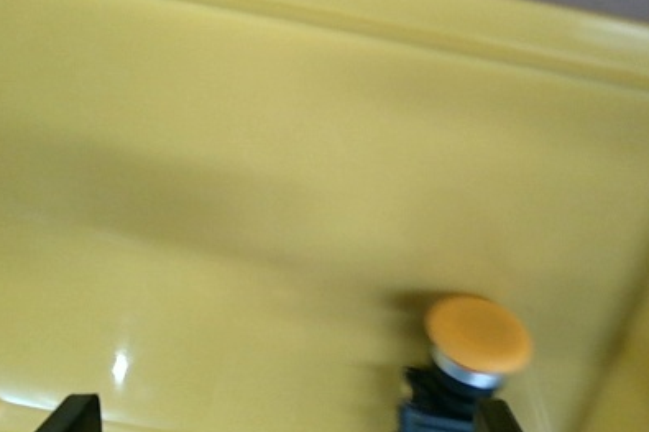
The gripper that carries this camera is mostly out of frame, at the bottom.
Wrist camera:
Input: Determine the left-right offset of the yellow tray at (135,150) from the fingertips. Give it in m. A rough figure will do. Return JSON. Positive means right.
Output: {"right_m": -0.06}
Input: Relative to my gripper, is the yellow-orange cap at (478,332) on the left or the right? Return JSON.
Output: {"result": "right"}
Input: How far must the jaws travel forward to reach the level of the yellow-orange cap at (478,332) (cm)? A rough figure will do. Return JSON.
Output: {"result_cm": 7}
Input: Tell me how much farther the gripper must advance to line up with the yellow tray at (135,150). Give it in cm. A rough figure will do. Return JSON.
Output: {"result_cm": 8}
